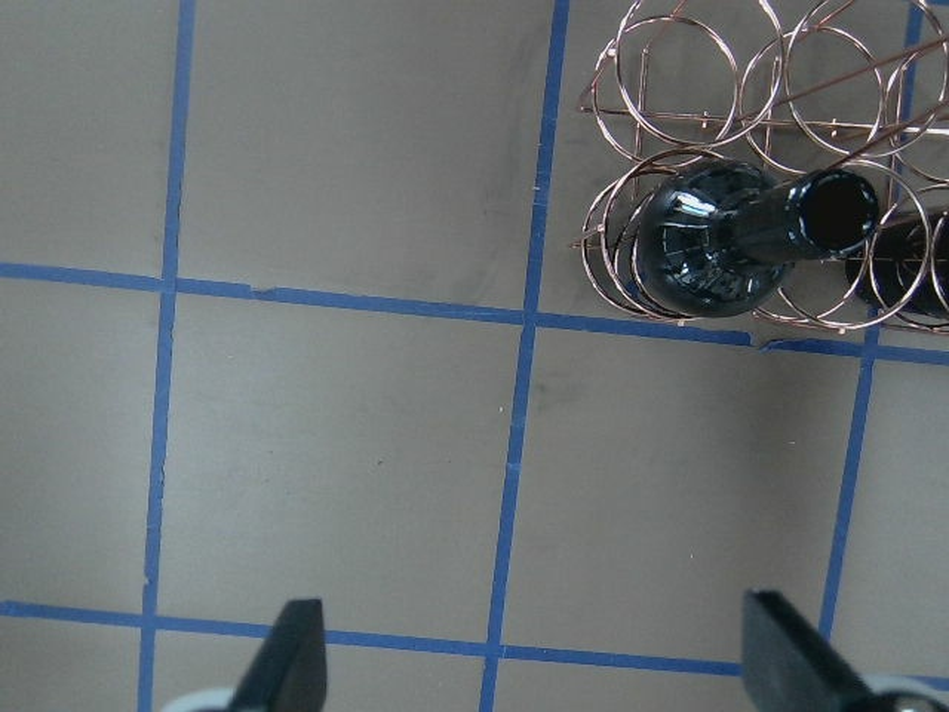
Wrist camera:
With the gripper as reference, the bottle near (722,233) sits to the right.
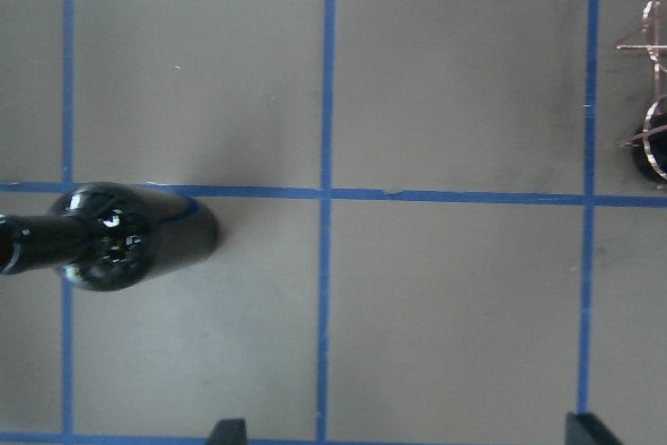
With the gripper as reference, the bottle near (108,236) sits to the left.
